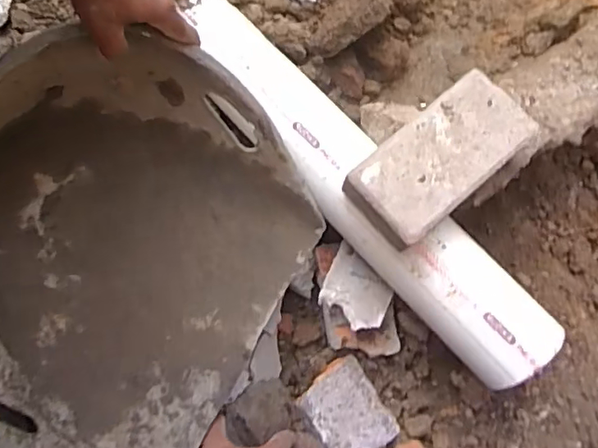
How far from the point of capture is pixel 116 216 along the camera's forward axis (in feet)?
1.944

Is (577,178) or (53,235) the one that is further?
(577,178)

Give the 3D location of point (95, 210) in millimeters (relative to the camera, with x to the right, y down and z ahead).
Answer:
(-222, -16, 581)

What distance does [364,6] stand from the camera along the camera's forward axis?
683 millimetres

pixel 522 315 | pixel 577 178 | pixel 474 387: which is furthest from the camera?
pixel 577 178

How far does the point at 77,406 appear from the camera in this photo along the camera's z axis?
0.535 m

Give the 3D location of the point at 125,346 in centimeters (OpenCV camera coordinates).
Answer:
(-18.1, 12.6, 57.1)

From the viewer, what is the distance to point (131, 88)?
0.563 metres

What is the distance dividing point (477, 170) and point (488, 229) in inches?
9.93

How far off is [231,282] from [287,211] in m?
0.112

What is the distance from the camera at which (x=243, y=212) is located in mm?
656

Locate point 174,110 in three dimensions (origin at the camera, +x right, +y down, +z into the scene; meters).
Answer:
(-0.142, -0.130, 0.596)

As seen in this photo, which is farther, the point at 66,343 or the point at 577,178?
the point at 577,178

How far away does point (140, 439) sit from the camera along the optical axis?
565 millimetres

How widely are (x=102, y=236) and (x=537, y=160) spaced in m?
0.686

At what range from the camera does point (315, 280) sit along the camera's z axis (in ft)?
2.622

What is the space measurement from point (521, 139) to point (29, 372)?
22.31 inches

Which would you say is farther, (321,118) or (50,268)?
(321,118)

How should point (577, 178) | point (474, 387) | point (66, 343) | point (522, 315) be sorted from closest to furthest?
1. point (66, 343)
2. point (522, 315)
3. point (474, 387)
4. point (577, 178)

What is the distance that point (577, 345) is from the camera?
78.6 cm

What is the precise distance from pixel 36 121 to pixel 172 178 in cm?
15.6

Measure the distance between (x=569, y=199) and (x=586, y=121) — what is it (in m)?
0.214

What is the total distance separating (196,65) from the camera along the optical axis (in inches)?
20.95
